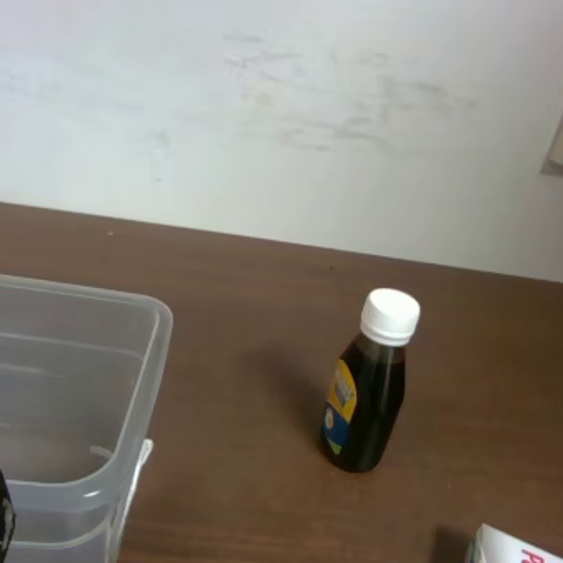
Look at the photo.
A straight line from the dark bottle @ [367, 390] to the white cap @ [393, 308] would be 0.051 m long.
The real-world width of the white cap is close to 0.029 m.
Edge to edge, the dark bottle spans 0.040 m.
